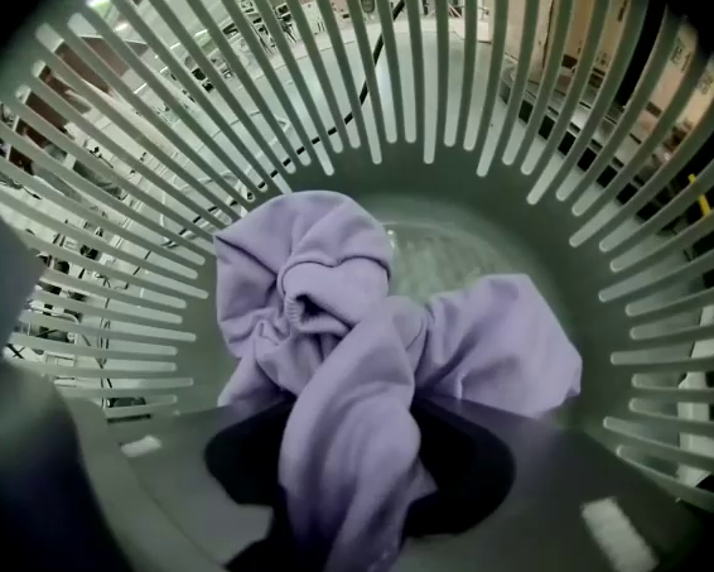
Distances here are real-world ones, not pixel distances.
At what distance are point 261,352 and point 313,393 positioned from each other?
4.2 cm

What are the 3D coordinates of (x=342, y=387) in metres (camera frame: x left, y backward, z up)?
(0.005, -0.066, -0.038)

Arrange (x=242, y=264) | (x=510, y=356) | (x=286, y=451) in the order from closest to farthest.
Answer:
(x=286, y=451), (x=510, y=356), (x=242, y=264)

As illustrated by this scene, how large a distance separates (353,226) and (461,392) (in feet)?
0.345

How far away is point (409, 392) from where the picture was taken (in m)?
0.074

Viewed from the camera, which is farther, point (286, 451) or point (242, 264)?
point (242, 264)

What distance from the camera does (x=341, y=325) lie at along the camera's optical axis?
89mm

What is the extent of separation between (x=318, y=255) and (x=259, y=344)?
5.7cm

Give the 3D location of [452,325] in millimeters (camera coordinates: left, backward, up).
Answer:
(-50, -93, -20)

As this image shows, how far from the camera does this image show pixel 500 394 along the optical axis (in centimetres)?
7.4

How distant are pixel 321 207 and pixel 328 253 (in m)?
0.031

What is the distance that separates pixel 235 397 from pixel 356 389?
0.214ft

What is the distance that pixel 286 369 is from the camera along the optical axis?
3.27 inches

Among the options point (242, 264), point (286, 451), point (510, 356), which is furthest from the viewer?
point (242, 264)

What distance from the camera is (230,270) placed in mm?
100

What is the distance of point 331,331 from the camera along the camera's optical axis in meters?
0.089

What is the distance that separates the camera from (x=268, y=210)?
0.350 ft

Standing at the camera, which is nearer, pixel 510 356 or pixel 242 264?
pixel 510 356

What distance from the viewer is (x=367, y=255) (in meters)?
0.104

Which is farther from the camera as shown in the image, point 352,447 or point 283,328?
point 283,328

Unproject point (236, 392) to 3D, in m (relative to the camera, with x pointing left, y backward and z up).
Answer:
(0.062, -0.080, -0.054)

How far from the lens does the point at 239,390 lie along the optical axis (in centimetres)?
8.1

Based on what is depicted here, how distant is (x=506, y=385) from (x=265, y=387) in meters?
0.123
